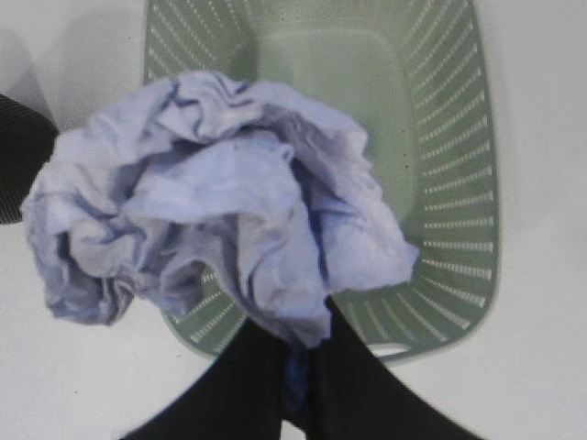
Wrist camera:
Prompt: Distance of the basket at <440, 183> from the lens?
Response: 10.3 inches

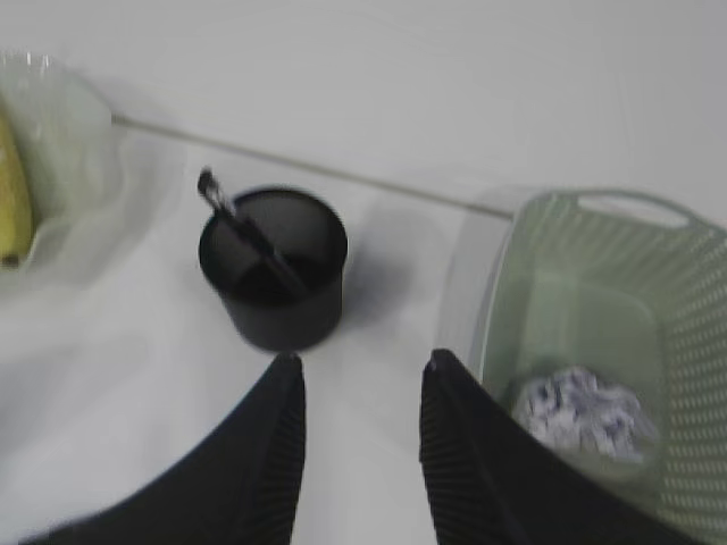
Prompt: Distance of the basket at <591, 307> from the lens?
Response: 16.2 inches

